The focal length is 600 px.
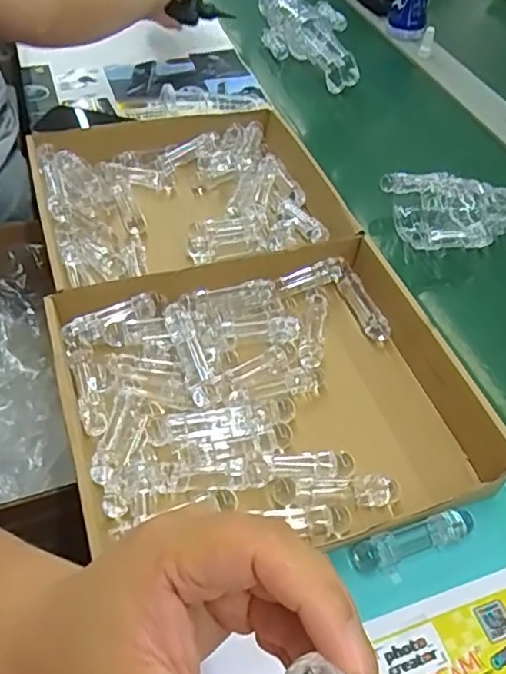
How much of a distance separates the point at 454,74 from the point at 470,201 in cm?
48.7

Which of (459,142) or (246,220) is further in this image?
(459,142)

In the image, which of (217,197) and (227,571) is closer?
(227,571)

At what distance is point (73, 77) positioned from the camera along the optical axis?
0.952 metres

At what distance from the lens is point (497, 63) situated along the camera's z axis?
1.465 meters

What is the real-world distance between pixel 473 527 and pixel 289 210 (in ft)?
1.290

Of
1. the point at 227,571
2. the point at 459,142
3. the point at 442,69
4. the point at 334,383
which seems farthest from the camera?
the point at 459,142

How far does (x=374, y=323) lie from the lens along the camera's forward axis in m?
0.579

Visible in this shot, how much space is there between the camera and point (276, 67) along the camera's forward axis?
3.439 ft

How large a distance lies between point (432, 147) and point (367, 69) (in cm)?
20.6

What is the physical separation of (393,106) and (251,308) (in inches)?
31.95

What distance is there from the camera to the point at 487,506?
1.570 ft

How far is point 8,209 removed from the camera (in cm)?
95.9

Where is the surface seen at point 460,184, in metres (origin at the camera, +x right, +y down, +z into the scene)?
(0.242, -0.178, 0.695)

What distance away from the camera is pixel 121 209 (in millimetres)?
692

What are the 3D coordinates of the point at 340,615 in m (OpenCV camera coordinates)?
(0.023, 0.075, 0.163)

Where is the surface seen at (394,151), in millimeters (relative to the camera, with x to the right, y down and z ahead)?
(301, -395, 1267)

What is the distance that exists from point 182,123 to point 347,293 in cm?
31.8

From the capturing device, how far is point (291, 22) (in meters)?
1.005

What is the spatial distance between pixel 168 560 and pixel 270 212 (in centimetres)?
55.4

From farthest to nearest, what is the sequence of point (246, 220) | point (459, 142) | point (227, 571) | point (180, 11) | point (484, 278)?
point (459, 142)
point (180, 11)
point (484, 278)
point (246, 220)
point (227, 571)

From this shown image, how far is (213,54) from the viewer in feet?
3.214

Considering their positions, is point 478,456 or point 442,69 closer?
point 478,456
